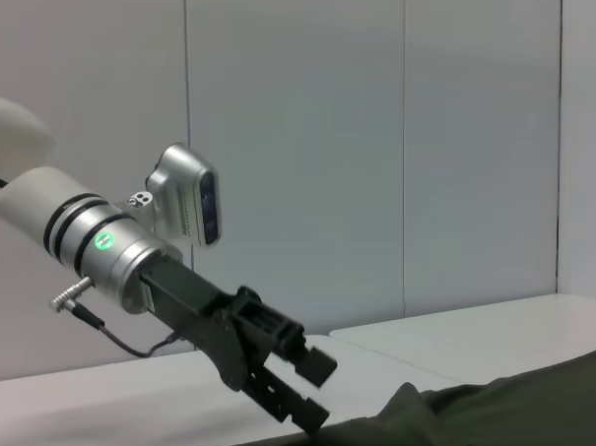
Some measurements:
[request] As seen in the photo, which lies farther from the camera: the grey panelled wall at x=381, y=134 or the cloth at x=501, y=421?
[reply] grey panelled wall
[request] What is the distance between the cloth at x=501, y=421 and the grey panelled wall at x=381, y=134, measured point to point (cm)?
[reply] 57.6
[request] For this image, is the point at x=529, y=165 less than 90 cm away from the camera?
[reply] no
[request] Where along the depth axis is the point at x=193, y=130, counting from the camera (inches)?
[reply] 33.3
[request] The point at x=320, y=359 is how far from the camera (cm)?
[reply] 44.6
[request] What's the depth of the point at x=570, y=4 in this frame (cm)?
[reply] 120.9
